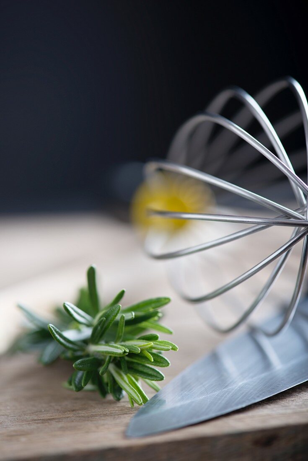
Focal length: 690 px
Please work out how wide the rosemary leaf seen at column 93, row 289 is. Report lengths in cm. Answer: 0.3 cm.
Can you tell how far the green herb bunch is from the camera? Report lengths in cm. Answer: 25.4 cm.
